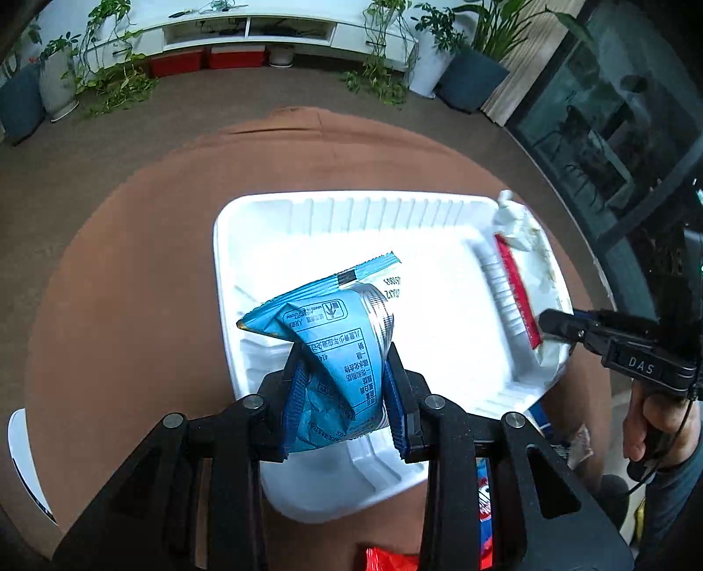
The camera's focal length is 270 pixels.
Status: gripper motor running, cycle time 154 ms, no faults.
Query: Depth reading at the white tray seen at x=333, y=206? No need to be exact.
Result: 197 mm.
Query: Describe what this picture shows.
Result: A black gripper holds a blue packet over a white tray on a round brown table, while a second hand-held gripper is at a white and red packet on the right, with potted plants in the background.
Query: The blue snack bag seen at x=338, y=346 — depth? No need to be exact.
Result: 91 mm.
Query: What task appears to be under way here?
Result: Moving snack packets with grippers
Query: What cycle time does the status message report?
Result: 154 ms
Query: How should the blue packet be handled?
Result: Grip it gently so the wrapper doesn't burst and the contents aren't crushed.
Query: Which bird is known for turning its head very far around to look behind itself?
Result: The owl
